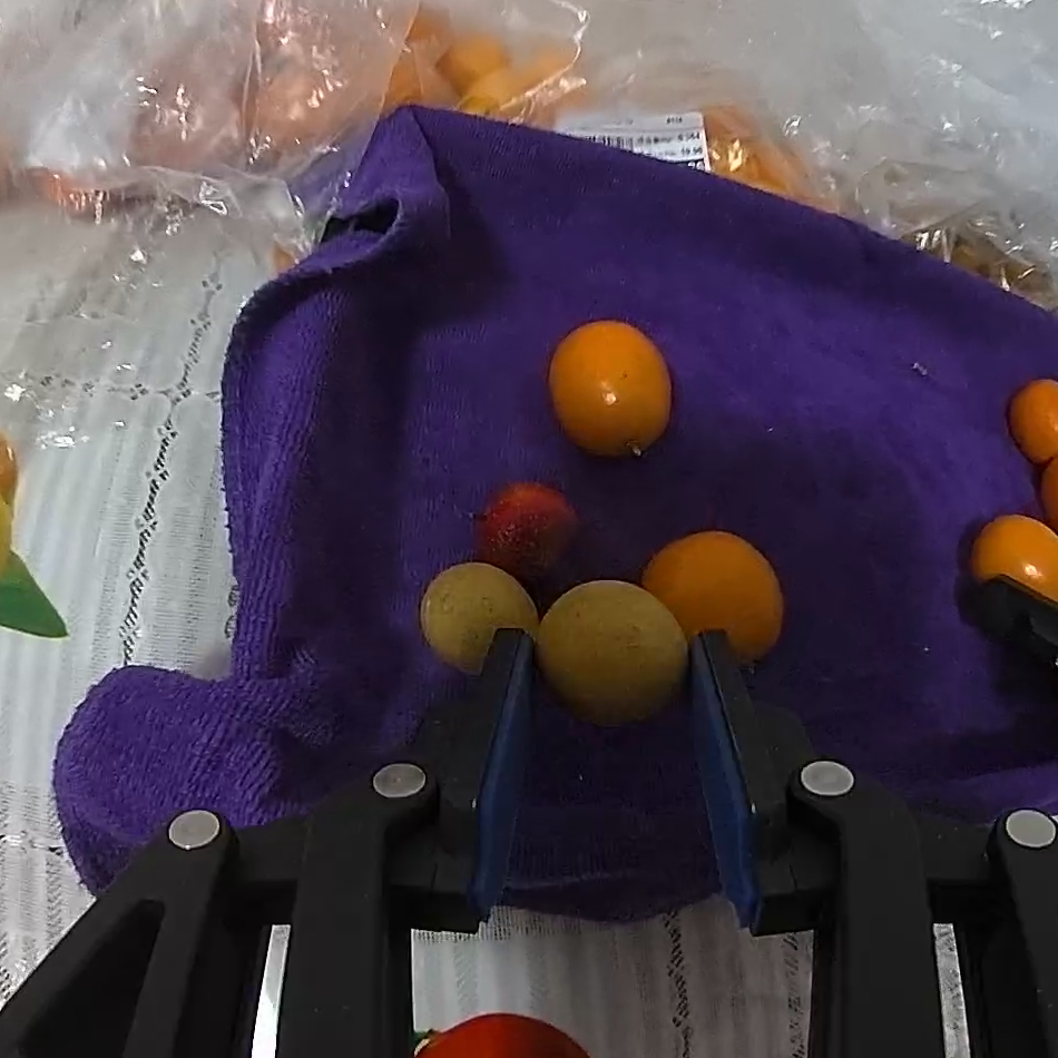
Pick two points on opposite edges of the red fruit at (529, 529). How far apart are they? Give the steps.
Actual span ≈ 2.0 cm
Edge pixels: (485, 508), (566, 548)
Span in pixels = √((566 − 485)² + (548 − 508)²) = 90 px
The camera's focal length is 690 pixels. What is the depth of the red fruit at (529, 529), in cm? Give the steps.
Distance from the camera = focal length × actual span ÷ span in pixels = 690 × 2.0 ÷ 90 = 15.3 cm
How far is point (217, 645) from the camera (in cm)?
13.1
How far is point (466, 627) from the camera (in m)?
0.131
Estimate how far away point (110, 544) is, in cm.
13.2
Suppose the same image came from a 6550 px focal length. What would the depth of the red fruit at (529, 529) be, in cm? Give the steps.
Distance from the camera = focal length × actual span ÷ span in pixels = 6550 × 2.0 ÷ 90 = 145.6 cm
